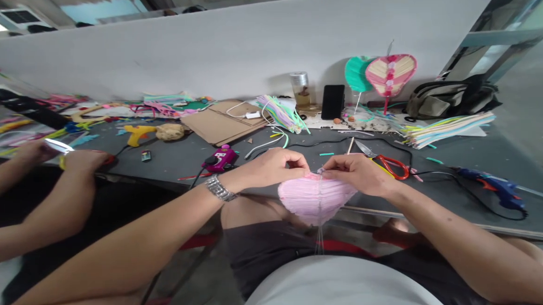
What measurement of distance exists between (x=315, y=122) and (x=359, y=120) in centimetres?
17.0

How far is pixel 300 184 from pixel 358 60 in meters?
0.586

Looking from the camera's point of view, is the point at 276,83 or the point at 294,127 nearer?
the point at 294,127

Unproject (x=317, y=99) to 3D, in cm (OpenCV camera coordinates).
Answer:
(20.7, -31.9, 66.8)

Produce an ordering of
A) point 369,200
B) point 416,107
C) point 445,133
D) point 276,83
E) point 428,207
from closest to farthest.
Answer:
point 428,207 → point 369,200 → point 445,133 → point 416,107 → point 276,83

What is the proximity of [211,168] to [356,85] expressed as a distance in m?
0.614

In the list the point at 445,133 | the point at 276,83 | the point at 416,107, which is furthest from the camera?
the point at 276,83

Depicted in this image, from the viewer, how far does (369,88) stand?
0.497 m

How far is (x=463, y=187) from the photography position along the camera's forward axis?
10.20 inches

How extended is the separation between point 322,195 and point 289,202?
63 mm

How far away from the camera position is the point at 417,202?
0.163 m

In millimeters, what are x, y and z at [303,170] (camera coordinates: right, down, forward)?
(53, 40, 244)

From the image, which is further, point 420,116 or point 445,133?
point 420,116

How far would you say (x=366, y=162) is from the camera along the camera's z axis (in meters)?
0.207

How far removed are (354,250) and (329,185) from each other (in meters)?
0.383

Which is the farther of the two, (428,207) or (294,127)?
(294,127)

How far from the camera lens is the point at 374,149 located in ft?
1.366

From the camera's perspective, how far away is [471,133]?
359 mm

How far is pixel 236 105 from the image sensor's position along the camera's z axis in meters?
0.796

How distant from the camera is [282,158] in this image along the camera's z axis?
23.7 cm

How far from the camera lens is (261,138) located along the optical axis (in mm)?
597

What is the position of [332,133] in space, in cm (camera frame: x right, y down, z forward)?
(22.3, -9.5, 52.3)

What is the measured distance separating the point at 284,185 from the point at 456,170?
43.6 cm
